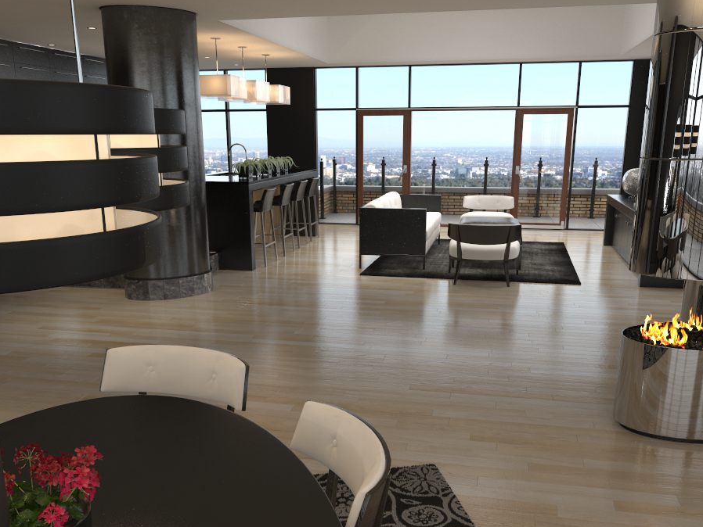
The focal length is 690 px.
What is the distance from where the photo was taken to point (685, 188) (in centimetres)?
344

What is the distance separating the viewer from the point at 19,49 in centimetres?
895

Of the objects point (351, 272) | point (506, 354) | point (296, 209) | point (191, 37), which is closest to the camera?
point (506, 354)

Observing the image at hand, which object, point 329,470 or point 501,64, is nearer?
point 329,470

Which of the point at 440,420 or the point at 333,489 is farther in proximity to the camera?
the point at 440,420

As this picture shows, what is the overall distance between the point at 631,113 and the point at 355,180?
15.5 feet

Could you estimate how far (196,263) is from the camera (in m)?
7.12

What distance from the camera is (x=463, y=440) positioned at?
3689 millimetres

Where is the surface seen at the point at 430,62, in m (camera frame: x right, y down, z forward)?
(1.30, -3.28, 11.64)

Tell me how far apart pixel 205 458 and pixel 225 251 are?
6789 mm

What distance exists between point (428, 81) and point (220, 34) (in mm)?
4730

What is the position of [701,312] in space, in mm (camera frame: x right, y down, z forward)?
(1868, 262, 3682)

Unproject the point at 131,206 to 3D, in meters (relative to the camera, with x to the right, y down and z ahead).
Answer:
(-0.56, -0.14, 1.77)

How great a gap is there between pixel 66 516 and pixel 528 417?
3259mm

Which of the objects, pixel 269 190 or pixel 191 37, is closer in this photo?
pixel 191 37

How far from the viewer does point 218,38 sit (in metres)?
8.64

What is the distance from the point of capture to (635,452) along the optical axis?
3.54 meters

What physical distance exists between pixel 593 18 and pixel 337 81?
4.25 metres

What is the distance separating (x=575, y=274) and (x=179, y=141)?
4.64 meters

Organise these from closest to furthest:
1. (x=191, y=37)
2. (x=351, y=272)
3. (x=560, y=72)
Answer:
(x=191, y=37)
(x=351, y=272)
(x=560, y=72)

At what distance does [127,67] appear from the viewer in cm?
655

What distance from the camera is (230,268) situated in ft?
27.9

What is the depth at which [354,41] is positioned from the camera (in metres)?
11.7
